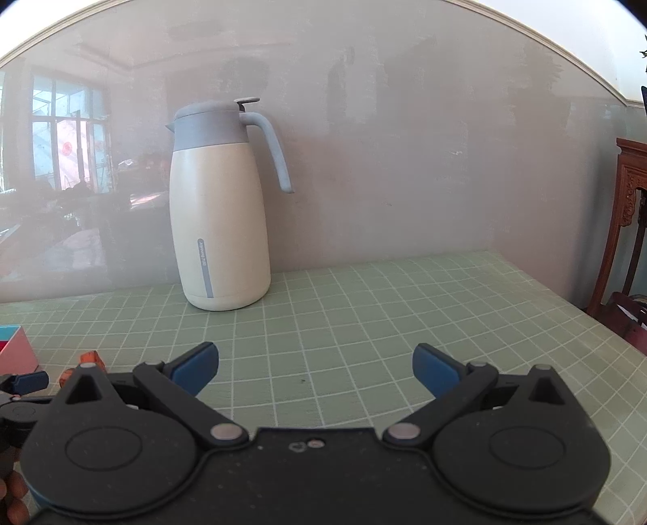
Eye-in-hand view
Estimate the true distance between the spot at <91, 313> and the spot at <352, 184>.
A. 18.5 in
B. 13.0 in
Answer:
A.
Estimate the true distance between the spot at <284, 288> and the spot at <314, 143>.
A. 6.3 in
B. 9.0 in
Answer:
B.
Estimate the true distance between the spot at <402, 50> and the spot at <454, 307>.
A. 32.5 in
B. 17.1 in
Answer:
B.
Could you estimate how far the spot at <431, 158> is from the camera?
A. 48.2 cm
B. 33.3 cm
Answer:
A.
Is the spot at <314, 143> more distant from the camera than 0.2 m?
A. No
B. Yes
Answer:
B.
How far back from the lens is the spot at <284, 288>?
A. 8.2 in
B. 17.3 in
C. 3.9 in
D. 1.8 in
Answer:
B.
